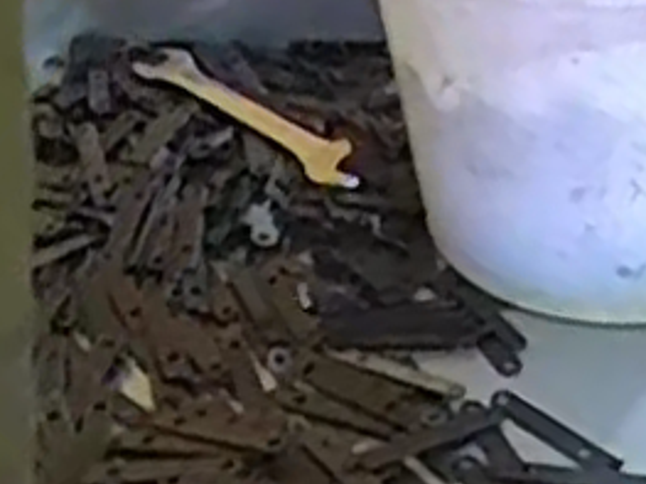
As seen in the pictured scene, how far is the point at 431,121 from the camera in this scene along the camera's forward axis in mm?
502

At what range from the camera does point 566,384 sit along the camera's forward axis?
480 mm

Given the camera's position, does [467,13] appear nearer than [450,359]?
Yes

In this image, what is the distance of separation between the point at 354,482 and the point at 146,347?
0.11m

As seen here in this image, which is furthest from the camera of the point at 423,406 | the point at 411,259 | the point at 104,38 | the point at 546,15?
the point at 104,38

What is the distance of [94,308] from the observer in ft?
1.81

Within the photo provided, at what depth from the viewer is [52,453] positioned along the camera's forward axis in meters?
0.49

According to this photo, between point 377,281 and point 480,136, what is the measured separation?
7.6 centimetres

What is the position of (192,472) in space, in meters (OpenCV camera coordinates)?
(-0.038, 0.070, 0.463)

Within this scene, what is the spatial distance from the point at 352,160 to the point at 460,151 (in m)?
0.10

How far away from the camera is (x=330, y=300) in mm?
528

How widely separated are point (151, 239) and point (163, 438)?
114mm

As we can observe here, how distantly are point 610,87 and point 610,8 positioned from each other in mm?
38

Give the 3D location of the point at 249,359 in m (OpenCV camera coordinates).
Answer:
(-0.024, 0.040, 0.514)

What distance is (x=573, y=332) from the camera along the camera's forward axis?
19.78 inches

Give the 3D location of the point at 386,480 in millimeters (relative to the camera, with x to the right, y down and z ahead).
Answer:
(19, 72, 451)

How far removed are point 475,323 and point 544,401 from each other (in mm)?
46

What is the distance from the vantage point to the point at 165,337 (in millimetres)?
528

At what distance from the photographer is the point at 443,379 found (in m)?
0.49

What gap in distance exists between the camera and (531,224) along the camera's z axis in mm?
489

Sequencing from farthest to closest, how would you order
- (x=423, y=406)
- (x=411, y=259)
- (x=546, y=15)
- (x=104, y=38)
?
(x=104, y=38) > (x=411, y=259) > (x=423, y=406) > (x=546, y=15)

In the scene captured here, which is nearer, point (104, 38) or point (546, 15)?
point (546, 15)

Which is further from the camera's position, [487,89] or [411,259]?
[411,259]
